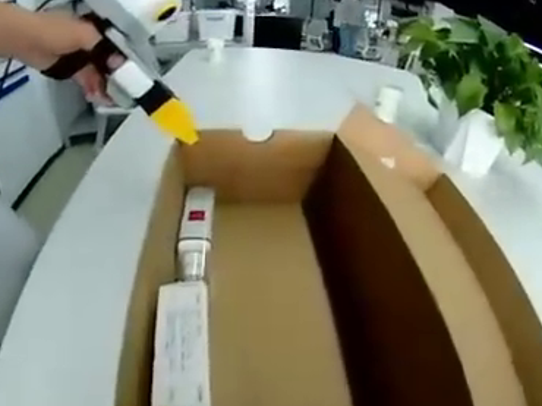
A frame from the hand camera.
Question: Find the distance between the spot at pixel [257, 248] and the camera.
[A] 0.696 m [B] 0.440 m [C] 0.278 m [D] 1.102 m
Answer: [C] 0.278 m

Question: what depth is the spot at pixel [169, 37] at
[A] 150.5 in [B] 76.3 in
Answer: [B] 76.3 in

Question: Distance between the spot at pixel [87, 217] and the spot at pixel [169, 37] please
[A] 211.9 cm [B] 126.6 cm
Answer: [A] 211.9 cm

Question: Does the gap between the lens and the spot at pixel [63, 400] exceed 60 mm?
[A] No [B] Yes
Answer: [B] Yes

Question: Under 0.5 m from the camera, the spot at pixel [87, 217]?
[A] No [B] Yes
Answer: [B] Yes

